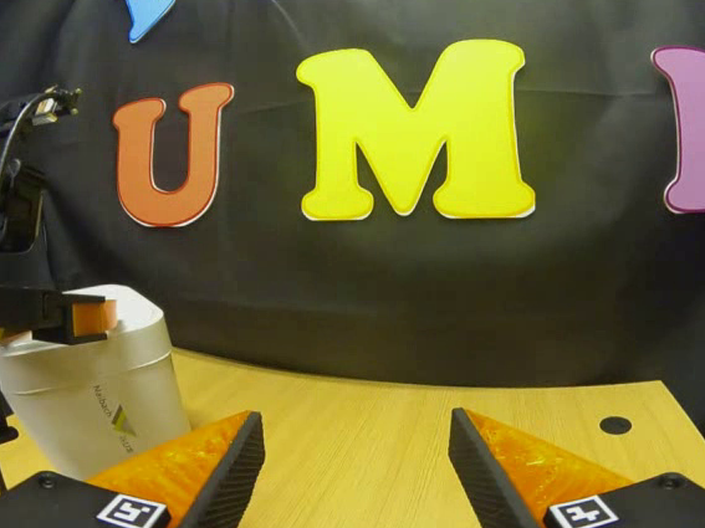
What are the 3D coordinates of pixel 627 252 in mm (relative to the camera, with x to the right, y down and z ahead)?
(405, -13, 488)

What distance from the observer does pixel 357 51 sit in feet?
1.809

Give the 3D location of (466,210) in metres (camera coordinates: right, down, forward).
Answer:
(0.163, -0.085, 0.544)

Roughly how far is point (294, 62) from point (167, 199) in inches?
14.93

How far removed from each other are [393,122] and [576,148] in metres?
0.273

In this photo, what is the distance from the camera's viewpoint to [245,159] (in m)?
0.644

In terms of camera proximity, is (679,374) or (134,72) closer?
(679,374)

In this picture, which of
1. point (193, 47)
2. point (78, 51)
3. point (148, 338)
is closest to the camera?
point (148, 338)

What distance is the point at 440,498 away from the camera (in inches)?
14.69

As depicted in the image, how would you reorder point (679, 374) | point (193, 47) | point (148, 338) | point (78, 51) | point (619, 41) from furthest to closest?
point (78, 51) > point (193, 47) > point (679, 374) > point (619, 41) > point (148, 338)

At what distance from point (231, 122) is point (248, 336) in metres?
0.443

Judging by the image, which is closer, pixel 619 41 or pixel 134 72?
pixel 619 41

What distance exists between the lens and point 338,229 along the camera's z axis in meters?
0.614

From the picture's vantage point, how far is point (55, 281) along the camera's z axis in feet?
2.934

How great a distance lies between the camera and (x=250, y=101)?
2.053 feet

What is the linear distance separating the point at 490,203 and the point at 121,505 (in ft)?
1.816

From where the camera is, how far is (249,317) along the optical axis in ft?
2.301

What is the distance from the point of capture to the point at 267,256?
664mm

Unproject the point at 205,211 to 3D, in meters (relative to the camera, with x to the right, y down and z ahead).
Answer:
(-0.269, -0.106, 0.687)

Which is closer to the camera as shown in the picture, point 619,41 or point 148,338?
point 148,338

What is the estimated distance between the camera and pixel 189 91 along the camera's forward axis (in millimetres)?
659

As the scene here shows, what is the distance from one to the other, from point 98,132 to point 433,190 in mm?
770

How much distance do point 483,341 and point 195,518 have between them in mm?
583
